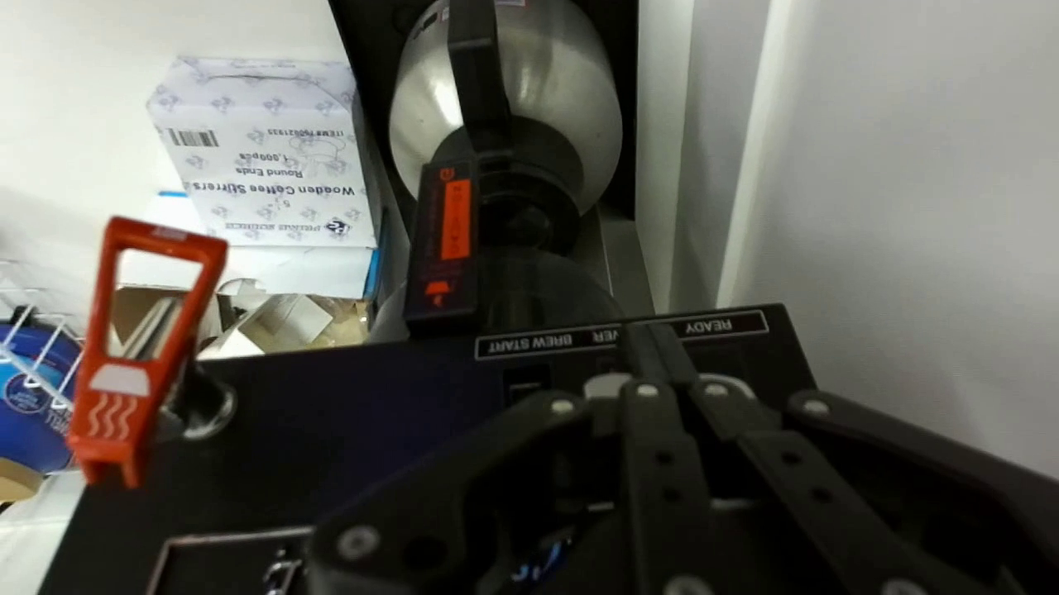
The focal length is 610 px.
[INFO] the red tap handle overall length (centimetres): 6.3
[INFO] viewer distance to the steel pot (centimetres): 38.8
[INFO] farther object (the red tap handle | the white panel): white panel
